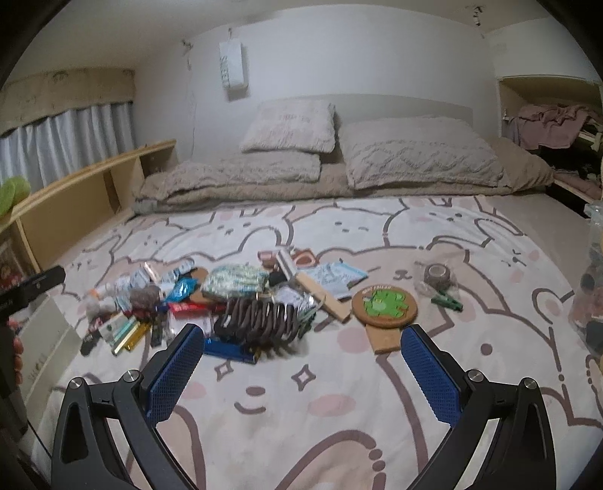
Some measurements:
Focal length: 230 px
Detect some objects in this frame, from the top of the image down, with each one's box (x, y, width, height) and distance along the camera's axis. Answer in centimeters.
- beige pillow: [240, 99, 95, 54]; 82.6 cm
- beige pillow: [339, 117, 167, 72]; 72.5 cm
- tape roll: [424, 263, 27, 28]; 32.5 cm
- round green dinosaur coaster: [352, 284, 66, 44]; 31.0 cm
- green clip: [431, 292, 32, 20]; 29.8 cm
- dark brown coiled item: [214, 298, 86, 50]; 26.3 cm
- yellow tube: [125, 323, 26, 29]; 31.0 cm

